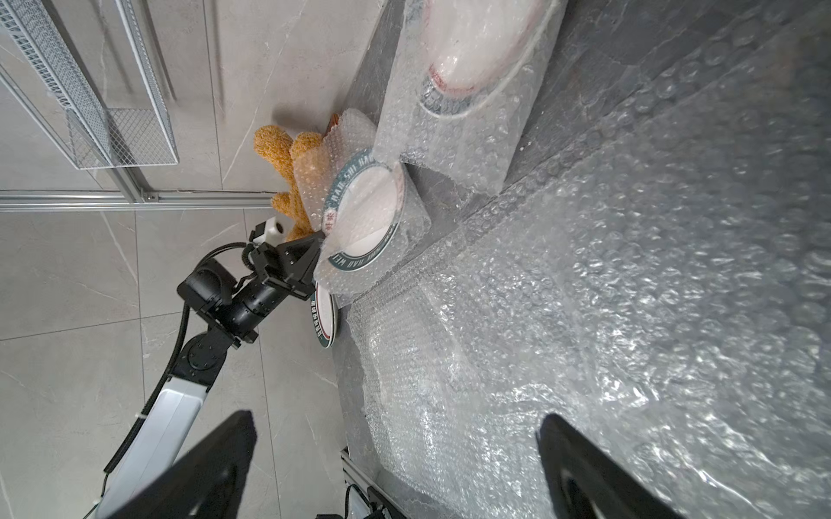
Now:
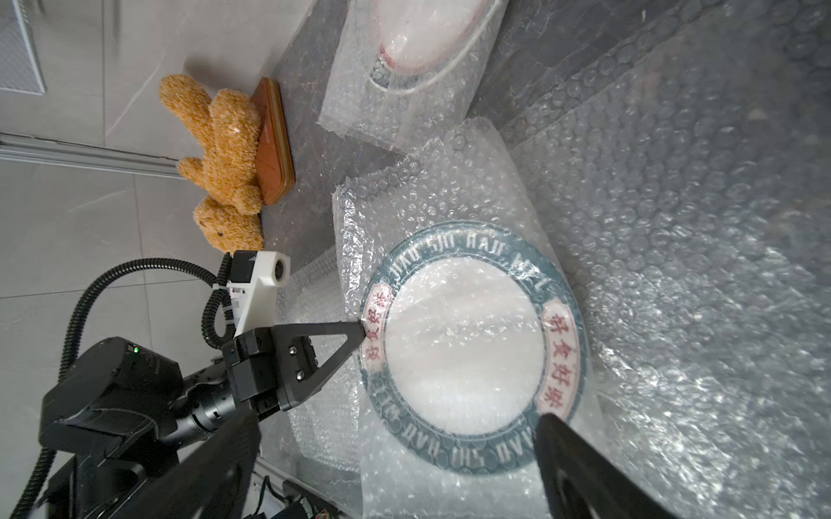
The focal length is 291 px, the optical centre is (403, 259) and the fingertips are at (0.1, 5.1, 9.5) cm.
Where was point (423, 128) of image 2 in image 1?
[474, 156]
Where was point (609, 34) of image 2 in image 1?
[716, 11]
